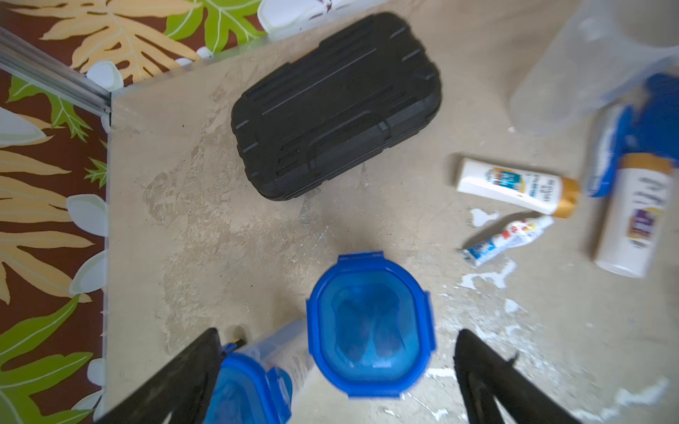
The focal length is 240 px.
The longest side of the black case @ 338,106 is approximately 24.1 centimetres.
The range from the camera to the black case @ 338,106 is 27.2 centimetres.
